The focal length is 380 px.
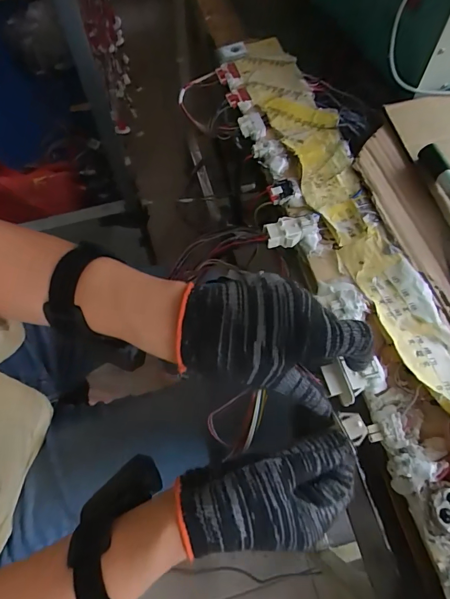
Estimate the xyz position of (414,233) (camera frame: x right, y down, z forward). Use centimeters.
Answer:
(17.8, -6.2, 35.8)

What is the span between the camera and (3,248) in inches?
11.19

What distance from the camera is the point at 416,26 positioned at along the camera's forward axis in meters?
0.397

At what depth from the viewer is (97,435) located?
0.442 m

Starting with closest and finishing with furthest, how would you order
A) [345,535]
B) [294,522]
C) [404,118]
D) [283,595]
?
[294,522]
[404,118]
[345,535]
[283,595]

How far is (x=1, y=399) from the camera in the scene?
15.77 inches

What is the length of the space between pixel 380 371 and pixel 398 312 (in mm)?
57

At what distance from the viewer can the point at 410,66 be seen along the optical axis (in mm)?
422

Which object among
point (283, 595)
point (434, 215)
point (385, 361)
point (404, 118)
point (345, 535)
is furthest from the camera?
point (283, 595)

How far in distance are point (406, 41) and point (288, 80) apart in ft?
0.420

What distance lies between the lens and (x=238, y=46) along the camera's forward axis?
1.619 ft

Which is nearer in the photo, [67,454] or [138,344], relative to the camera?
[138,344]

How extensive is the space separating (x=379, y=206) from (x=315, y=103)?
15.7 centimetres

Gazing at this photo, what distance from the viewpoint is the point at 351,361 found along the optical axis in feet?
0.883

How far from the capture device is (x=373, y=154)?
0.402 meters

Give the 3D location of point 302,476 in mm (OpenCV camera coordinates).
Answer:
(53, 122, 262)

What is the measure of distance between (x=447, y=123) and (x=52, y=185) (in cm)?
102.6

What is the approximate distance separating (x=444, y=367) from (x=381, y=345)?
0.160ft

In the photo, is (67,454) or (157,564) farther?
(67,454)

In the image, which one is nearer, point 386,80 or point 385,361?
point 385,361

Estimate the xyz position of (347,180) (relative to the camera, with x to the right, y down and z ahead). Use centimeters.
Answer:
(12.4, -12.1, 38.7)

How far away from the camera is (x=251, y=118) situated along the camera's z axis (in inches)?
16.92

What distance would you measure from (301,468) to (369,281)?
0.169 metres
